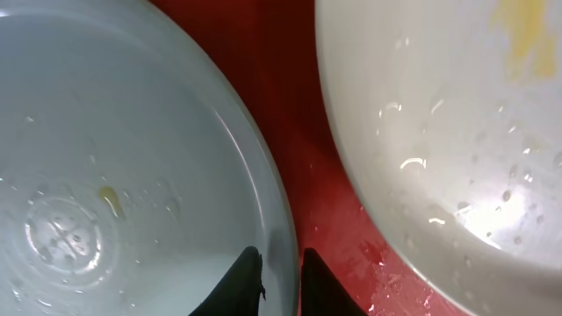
Prompt: Which direction, left or right, aligns the end effector with the white plate seen at (442, 82)?
Response: Right.

Prompt: Say the depth of the white plate seen at (442, 82).
Response: 8.2 cm.

